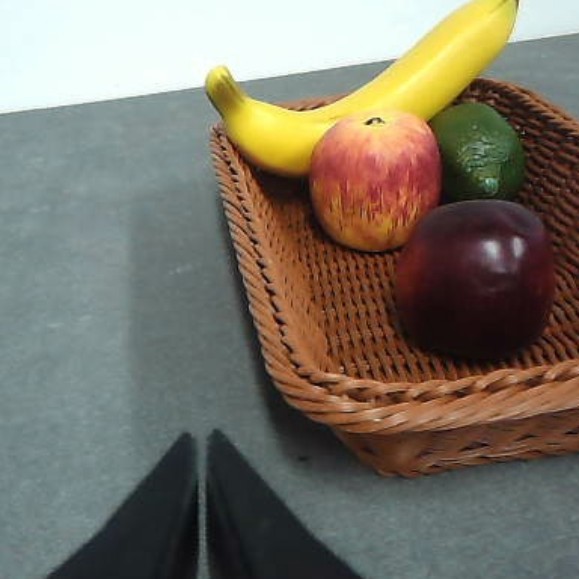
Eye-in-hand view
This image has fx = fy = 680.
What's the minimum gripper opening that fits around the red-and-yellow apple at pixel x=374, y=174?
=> 6.7 centimetres
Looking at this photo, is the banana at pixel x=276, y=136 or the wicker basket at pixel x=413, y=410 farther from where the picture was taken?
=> The banana
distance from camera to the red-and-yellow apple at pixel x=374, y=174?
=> 34.1 centimetres
